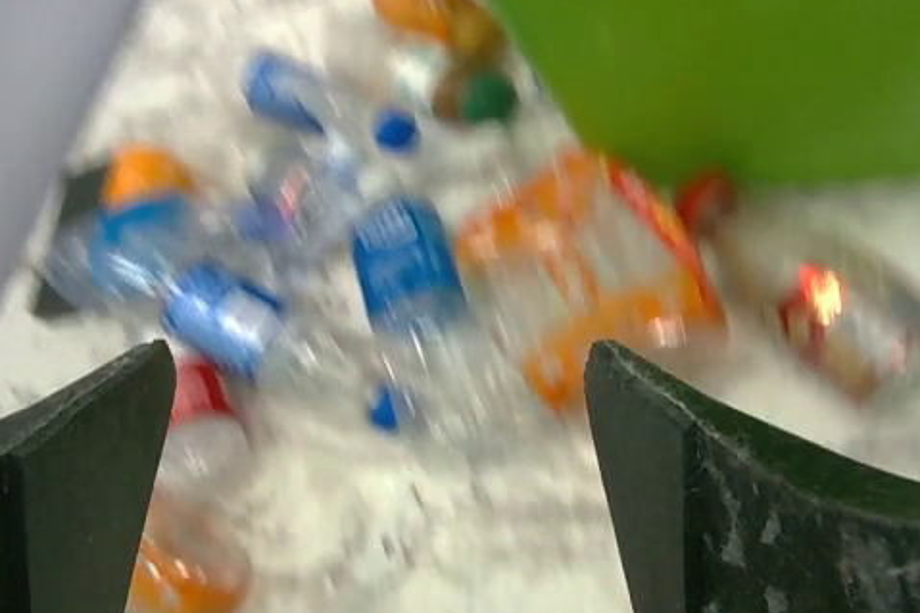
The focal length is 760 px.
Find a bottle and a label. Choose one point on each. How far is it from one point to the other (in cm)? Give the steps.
Bottle: at (458, 394), depth ≈ 47.3 cm
Label: at (221, 314), depth ≈ 48.2 cm
Offset in the image plane ≈ 15.9 cm
Depth offset = 48.2 − 47.3 = 0.9 cm
Straight-line distance = √(offset in the image plane² + depth offset²) = √(15.9² + 0.9²) = 15.9 cm
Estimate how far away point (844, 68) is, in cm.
32.5
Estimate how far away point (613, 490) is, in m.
0.13
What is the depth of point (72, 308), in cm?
68.7
